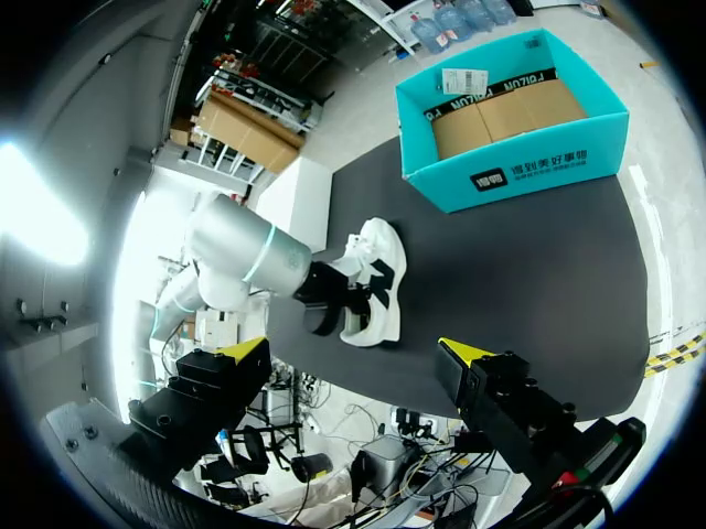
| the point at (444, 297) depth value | 17 in |
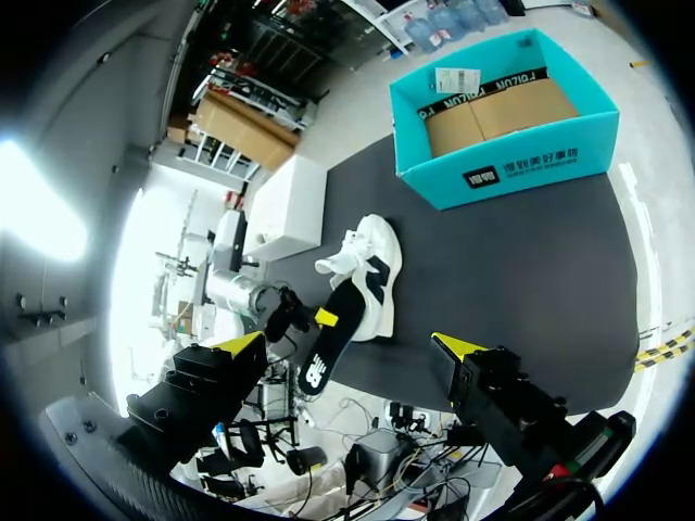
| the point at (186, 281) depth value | 141 in |
